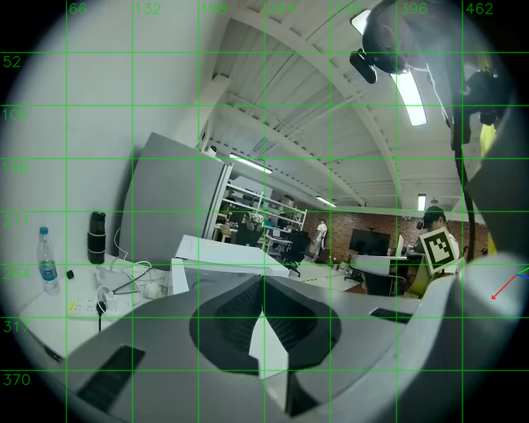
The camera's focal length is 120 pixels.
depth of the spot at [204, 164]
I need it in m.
0.71

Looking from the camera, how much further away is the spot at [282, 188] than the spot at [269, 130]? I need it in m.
2.61

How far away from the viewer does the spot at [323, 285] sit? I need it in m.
2.73

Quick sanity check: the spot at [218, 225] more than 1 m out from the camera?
Yes

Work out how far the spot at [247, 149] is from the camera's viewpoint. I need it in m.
3.31

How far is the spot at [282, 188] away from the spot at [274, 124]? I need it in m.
2.87

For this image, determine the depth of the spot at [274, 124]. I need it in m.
2.08

